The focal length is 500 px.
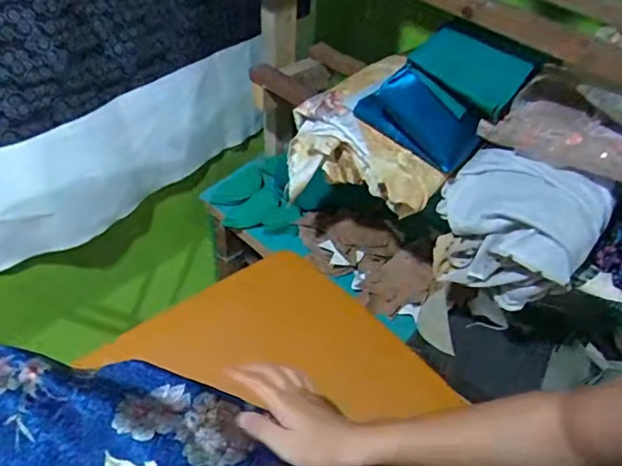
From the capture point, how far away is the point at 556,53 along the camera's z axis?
0.58 meters

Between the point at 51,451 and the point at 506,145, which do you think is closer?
the point at 51,451

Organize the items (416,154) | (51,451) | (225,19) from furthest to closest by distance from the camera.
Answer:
(225,19)
(416,154)
(51,451)

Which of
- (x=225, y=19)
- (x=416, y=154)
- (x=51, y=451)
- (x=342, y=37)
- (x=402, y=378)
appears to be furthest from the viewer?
(x=342, y=37)

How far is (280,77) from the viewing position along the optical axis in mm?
887

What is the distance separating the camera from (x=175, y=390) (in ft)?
1.66

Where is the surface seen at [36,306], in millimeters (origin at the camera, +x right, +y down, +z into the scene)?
(-554, 149, 1000)

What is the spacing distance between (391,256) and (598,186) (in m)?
0.41

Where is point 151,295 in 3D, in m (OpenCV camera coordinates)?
(-0.384, 0.150, 1.192)

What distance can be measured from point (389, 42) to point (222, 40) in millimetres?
336

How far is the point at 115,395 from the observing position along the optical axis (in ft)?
1.58

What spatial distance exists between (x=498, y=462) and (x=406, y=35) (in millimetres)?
809

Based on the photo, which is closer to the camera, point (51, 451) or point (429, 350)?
point (51, 451)

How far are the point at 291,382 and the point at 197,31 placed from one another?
64.6 cm

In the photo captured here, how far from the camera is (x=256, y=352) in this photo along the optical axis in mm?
748

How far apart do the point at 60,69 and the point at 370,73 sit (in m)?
0.45

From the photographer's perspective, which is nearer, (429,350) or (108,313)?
(429,350)

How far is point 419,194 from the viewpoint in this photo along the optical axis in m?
0.65

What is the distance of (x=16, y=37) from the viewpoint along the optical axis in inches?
25.28

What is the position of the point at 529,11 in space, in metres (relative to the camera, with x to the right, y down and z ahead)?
(0.277, -0.280, 0.627)

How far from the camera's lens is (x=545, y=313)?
829 millimetres

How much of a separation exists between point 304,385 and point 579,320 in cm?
55.6

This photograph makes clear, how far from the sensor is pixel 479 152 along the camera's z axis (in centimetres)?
65.4
